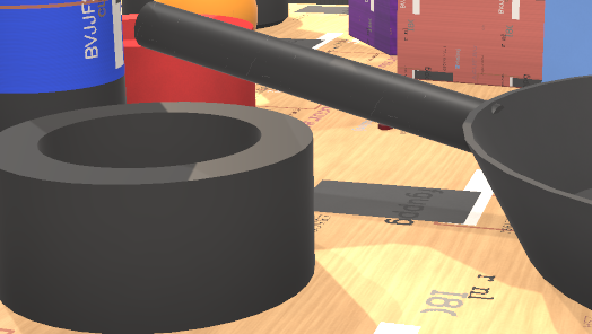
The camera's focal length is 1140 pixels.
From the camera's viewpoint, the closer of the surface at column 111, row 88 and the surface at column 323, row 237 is the surface at column 323, row 237.
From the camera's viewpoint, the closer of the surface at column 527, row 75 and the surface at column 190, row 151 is the surface at column 190, row 151.
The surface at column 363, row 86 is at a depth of 46 centimeters.
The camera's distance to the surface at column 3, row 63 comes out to 50 centimeters.
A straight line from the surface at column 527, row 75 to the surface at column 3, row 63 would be 32 centimeters long.
